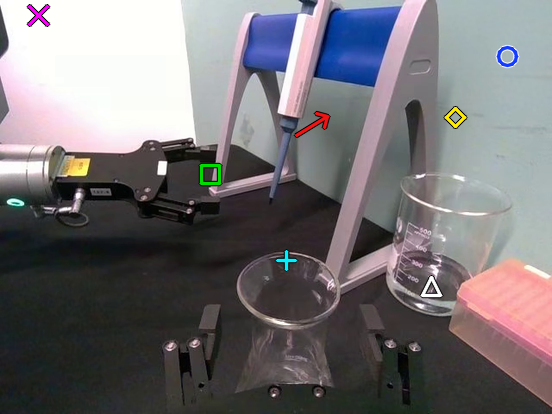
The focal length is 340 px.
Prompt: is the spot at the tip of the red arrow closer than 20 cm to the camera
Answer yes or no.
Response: No

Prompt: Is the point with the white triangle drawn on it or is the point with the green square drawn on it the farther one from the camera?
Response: point with the green square drawn on it

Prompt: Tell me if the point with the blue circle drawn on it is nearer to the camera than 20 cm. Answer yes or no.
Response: No

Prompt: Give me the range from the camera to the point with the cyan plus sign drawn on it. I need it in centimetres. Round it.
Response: 16

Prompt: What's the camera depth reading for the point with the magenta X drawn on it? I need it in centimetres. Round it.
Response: 80

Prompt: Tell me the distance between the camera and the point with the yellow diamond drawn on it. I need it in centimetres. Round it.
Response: 36

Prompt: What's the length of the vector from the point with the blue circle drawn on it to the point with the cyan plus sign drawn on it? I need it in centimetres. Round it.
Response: 30

